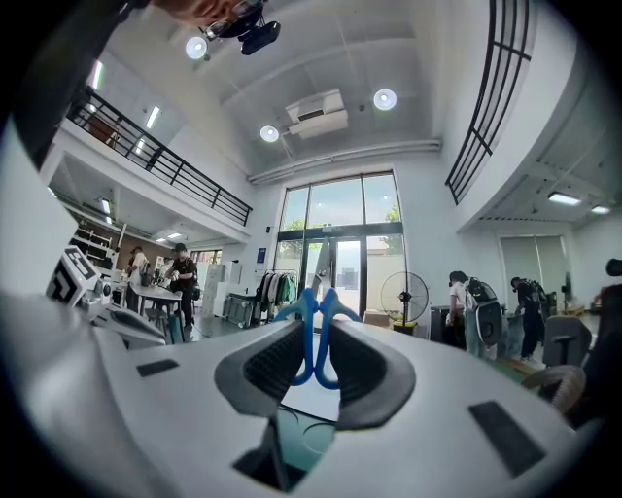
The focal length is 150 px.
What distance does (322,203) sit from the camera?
14.884 ft

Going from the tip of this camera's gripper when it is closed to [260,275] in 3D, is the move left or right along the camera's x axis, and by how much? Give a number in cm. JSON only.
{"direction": "left", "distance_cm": 165.1}

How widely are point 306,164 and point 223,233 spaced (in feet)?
11.034

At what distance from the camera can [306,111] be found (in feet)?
9.366

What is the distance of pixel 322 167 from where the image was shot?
4.538 m

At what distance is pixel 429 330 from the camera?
6.695ft

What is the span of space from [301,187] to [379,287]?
4.133 meters

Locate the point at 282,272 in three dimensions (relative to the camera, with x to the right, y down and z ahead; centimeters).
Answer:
(-95.6, 71.5, 397.2)

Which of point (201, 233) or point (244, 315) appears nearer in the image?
point (244, 315)

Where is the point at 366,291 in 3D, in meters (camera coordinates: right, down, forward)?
(1.193, 1.053, 3.308)

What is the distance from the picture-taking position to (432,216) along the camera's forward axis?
9.664ft

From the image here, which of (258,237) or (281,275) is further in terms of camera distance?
(258,237)

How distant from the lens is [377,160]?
3913 millimetres

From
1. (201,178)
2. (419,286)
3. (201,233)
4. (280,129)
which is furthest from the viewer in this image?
(201,233)

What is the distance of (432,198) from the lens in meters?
3.036

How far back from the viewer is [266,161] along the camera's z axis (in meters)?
5.236

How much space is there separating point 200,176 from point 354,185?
4561mm

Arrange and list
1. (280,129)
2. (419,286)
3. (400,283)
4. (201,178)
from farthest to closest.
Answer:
1. (280,129)
2. (201,178)
3. (400,283)
4. (419,286)

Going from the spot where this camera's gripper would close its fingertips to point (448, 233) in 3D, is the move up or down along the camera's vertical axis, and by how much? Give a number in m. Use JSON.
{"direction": "up", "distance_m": 0.358}

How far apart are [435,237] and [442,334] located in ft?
6.856

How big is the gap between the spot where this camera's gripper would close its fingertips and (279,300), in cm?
362.8

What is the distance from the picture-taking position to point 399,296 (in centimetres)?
221.0

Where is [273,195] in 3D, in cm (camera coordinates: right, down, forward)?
(-155.8, -188.4, 500.6)

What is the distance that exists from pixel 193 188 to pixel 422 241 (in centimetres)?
594.0

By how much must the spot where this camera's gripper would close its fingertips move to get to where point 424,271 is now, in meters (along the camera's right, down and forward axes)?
(2.328, 0.482, 2.624)

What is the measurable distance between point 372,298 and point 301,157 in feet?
16.407
